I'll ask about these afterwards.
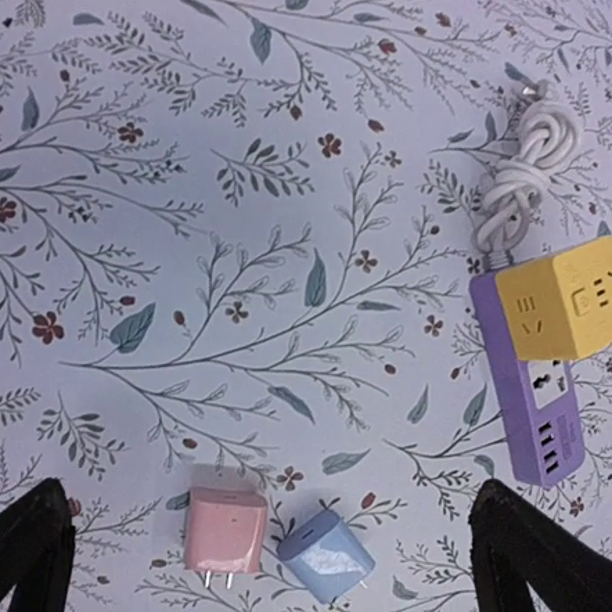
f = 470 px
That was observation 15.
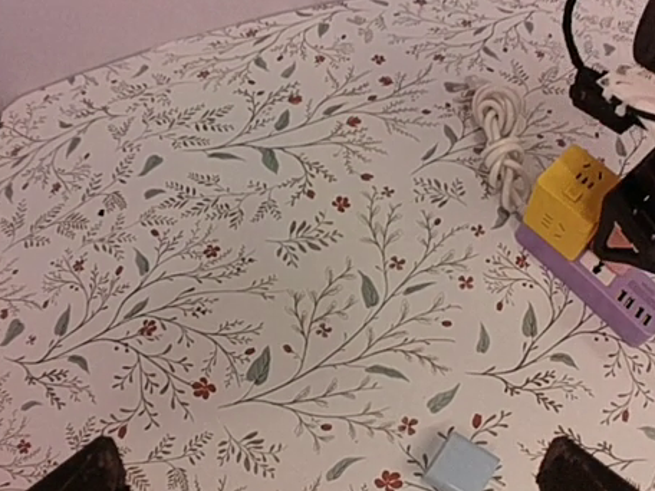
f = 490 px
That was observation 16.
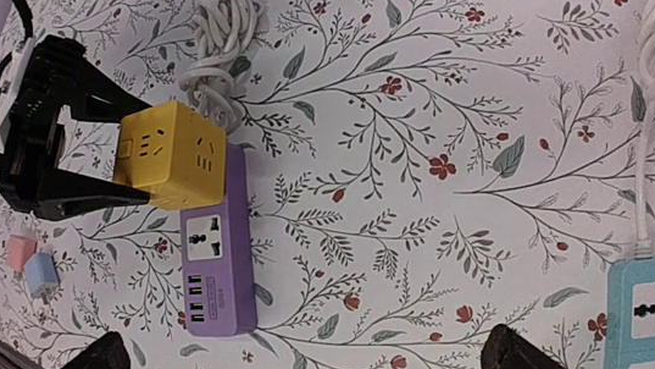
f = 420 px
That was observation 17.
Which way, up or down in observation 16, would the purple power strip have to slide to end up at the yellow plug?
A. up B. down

A. up

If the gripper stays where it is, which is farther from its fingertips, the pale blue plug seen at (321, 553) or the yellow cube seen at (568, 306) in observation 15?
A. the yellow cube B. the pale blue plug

A. the yellow cube

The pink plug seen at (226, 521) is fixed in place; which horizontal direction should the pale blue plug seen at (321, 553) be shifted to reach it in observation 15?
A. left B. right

A. left

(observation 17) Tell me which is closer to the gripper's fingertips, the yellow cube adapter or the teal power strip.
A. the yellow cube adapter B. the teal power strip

A. the yellow cube adapter

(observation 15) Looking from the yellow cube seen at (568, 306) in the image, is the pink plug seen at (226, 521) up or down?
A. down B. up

A. down

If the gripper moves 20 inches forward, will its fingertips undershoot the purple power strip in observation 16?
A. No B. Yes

A. No

